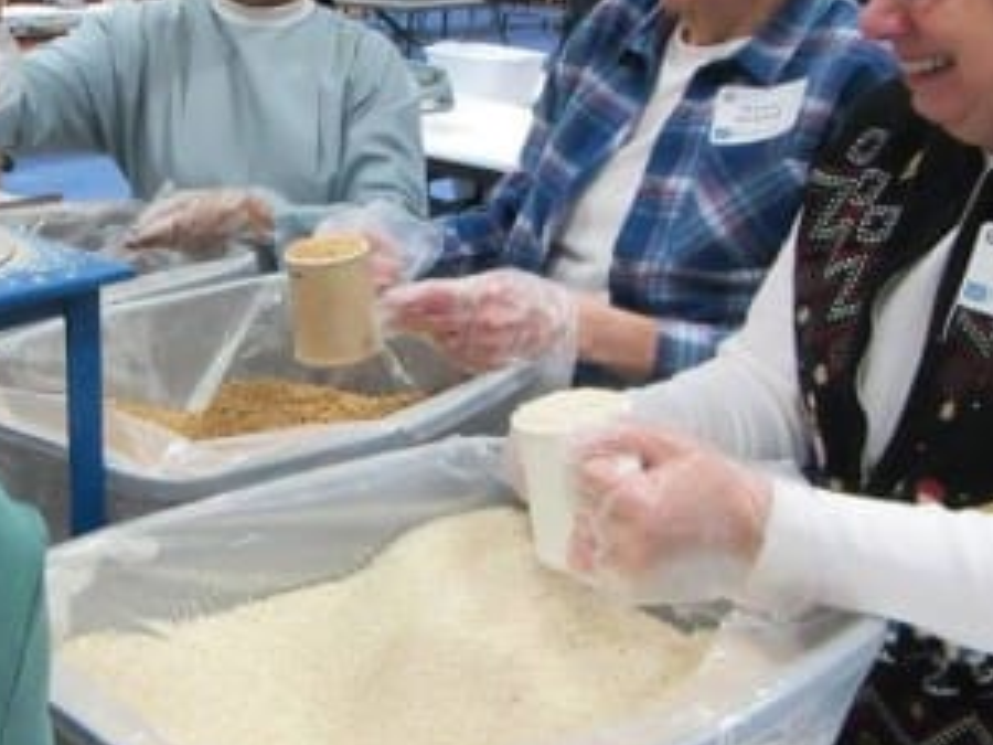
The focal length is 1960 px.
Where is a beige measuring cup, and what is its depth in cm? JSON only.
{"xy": [332, 299], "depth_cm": 173.7}
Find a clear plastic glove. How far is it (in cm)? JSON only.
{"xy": [491, 319], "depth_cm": 181.6}
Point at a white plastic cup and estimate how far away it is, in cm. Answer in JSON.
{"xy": [554, 461], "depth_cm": 140.9}
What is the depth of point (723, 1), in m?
1.951
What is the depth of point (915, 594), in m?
1.250
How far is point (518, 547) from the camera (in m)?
1.472
